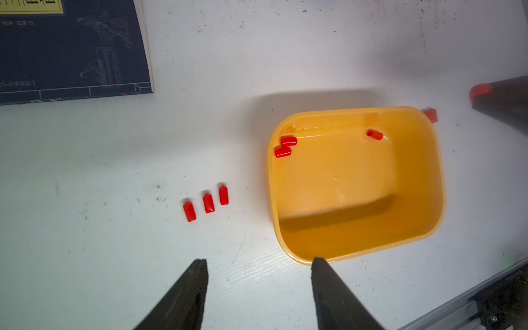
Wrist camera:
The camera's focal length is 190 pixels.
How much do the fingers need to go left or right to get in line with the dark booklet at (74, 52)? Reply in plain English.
Best guess: 21.7 centimeters to the left.

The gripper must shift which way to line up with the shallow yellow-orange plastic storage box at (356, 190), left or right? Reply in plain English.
Right, as far as I can tell.

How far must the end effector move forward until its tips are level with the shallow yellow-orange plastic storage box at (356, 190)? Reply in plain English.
18.1 centimeters ahead.

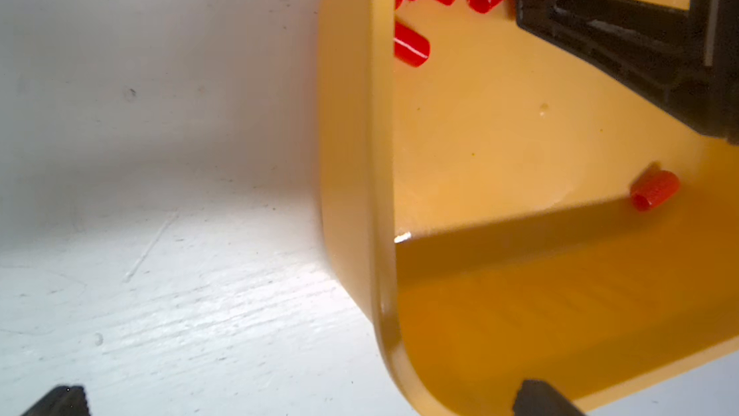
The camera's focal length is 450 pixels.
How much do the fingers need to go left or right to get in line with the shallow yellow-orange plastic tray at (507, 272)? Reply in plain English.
Best guess: 9.0 centimeters to the right.

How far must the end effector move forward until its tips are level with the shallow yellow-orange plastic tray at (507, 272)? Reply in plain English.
9.1 centimeters ahead.

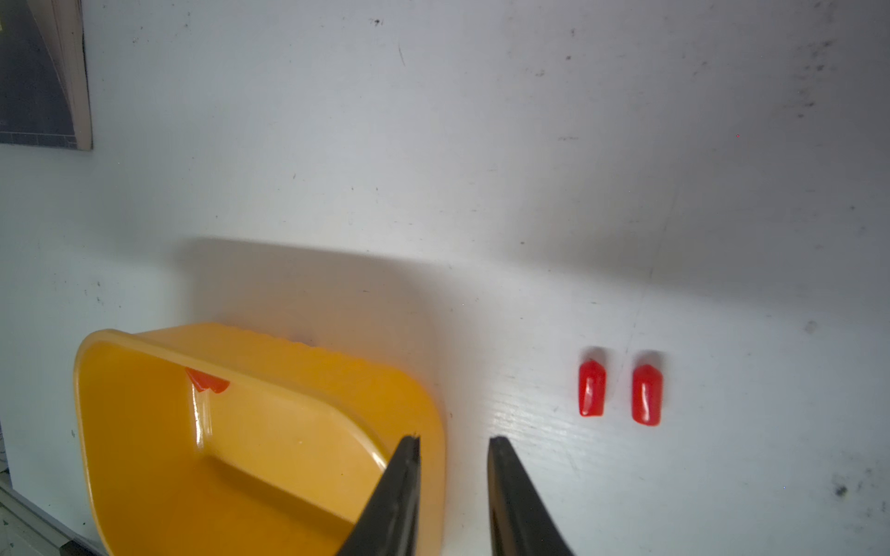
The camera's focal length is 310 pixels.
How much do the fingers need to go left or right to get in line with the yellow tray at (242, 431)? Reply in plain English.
Best guess: 16.0 centimeters to the left.

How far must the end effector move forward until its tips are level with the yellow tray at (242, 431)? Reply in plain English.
10.3 centimeters ahead.

